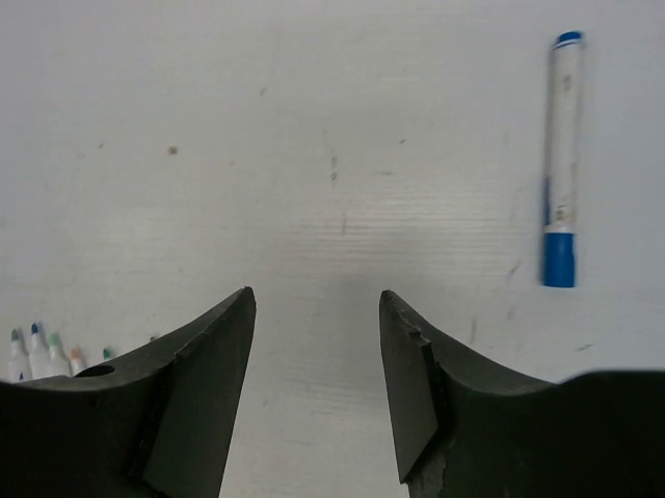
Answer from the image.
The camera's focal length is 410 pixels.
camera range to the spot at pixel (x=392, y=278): 25.6 cm.
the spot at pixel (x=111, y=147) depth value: 28.5 cm.
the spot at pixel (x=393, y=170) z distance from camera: 25.4 cm.
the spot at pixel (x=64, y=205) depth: 29.2 cm.
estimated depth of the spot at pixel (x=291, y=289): 26.6 cm.
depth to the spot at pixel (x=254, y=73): 26.7 cm.
